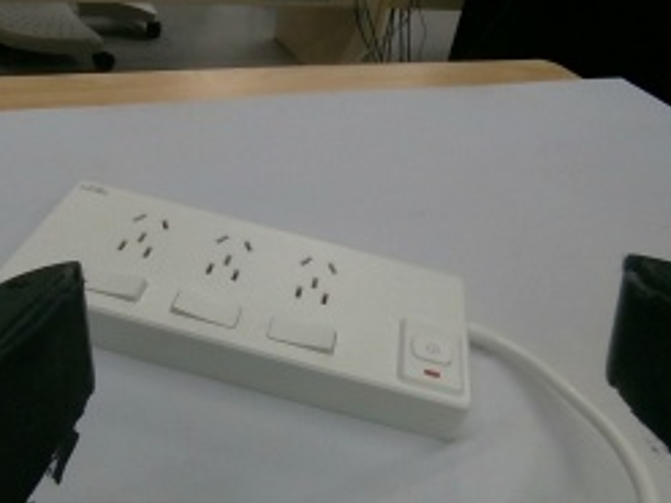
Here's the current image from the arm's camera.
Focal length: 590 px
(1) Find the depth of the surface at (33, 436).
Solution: 7 centimetres
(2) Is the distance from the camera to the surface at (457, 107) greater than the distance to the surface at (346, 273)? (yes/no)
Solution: yes
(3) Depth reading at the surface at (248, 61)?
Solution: 203 centimetres
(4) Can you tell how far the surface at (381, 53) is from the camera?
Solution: 183 centimetres
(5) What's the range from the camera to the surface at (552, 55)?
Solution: 145 centimetres
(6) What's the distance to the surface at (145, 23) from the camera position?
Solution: 200 centimetres
